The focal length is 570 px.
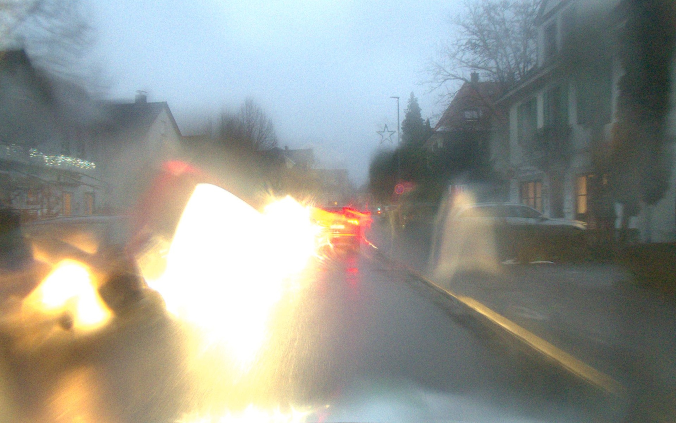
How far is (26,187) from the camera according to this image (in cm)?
2238

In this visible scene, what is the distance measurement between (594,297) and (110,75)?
1100 cm

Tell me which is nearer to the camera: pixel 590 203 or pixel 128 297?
pixel 128 297

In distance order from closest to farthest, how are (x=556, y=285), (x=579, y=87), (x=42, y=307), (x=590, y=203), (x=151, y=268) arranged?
(x=42, y=307), (x=151, y=268), (x=556, y=285), (x=590, y=203), (x=579, y=87)

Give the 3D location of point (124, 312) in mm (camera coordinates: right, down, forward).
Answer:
(-2849, 1284, 7379)

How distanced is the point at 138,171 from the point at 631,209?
4231 cm

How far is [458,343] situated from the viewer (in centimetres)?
664

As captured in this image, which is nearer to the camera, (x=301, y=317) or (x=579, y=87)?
(x=301, y=317)

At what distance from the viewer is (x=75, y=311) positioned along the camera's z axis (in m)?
6.69

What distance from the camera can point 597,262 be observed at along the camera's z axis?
45.5ft

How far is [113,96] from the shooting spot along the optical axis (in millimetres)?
13070

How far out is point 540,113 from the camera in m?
23.6

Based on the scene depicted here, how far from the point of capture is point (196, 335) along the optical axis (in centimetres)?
700

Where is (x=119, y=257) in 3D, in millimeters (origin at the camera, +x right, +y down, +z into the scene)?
(-2994, 627, 7586)

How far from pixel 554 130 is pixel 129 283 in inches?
749

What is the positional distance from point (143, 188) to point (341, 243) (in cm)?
3256

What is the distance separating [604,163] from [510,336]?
34.3ft

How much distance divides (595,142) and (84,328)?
552 inches

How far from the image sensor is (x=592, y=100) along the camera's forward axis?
1934 cm

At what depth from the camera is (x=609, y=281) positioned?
10.3 metres

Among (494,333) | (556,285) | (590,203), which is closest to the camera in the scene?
(494,333)

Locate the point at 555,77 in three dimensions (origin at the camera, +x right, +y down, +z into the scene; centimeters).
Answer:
(820, -483, 2206)

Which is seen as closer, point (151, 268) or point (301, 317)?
point (301, 317)
